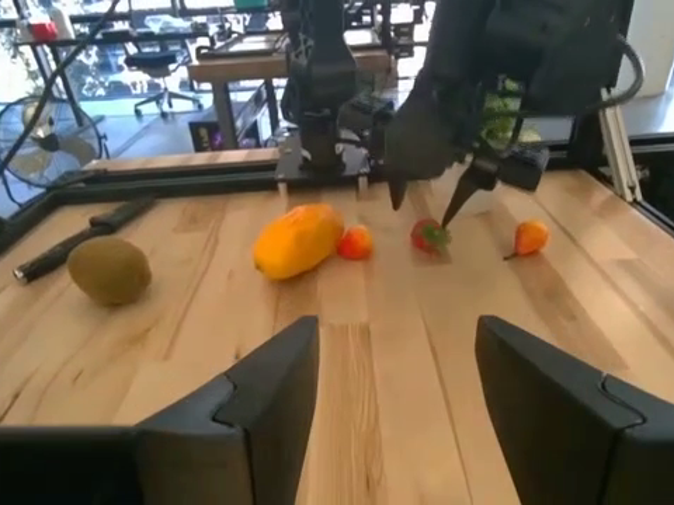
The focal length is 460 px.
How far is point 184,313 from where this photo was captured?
400 millimetres

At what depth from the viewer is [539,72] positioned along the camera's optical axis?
27.1cm

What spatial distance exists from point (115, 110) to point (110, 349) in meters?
3.934

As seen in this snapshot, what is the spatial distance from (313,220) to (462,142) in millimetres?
167

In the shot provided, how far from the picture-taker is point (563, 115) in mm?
291

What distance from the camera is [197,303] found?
411 mm

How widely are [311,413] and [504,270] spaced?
36.1 cm

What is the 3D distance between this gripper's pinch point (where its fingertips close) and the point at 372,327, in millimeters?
256

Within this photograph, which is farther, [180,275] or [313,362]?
[180,275]

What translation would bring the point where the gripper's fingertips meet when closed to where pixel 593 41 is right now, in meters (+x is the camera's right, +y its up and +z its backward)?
(0.138, 0.148, -0.156)

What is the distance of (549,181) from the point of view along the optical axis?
58.0cm

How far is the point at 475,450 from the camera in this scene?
258 millimetres

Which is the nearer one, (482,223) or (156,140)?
(482,223)

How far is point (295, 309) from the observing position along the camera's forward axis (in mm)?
390

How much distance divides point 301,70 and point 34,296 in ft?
1.196

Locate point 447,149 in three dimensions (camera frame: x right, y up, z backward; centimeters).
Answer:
(7.9, 7.3, -32.0)

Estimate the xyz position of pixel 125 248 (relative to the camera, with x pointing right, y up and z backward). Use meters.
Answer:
(-0.187, 0.003, -0.413)

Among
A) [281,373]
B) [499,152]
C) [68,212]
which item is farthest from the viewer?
[68,212]

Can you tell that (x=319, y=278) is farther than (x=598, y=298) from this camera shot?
Yes

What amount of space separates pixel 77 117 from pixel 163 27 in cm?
93.9

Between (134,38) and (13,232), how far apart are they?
11.526 ft

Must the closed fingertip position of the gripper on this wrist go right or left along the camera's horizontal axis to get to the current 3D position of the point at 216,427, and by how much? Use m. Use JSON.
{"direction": "left", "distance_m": 0.032}

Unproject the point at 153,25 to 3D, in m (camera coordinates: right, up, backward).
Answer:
(-1.366, 1.697, -3.480)

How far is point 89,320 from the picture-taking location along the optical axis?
0.402 metres

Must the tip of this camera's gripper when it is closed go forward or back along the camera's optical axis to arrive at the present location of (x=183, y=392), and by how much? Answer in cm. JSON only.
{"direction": "forward", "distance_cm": 21.2}

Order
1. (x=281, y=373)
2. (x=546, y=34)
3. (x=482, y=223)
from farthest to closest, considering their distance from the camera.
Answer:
(x=482, y=223)
(x=546, y=34)
(x=281, y=373)

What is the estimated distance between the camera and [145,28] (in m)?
3.494
